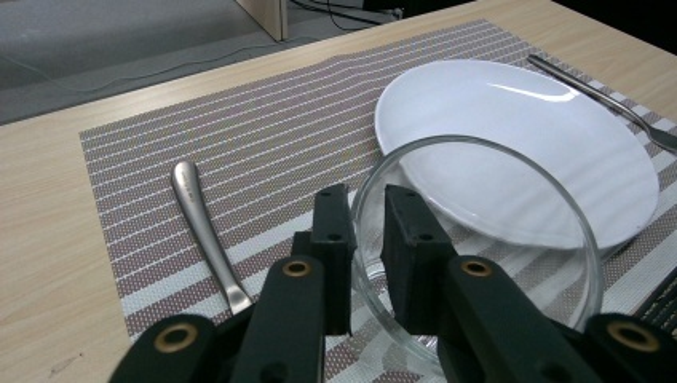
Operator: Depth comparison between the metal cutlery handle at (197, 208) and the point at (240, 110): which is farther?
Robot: The point at (240, 110)
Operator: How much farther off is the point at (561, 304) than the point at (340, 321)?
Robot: Around 3.4 cm
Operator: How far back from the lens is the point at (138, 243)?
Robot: Around 20.3 cm
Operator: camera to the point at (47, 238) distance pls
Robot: Around 20.2 cm
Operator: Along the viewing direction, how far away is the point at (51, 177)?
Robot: Around 23.0 cm
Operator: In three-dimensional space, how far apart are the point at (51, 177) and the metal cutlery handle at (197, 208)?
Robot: Around 10.8 cm
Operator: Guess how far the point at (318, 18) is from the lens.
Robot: Around 179.8 cm
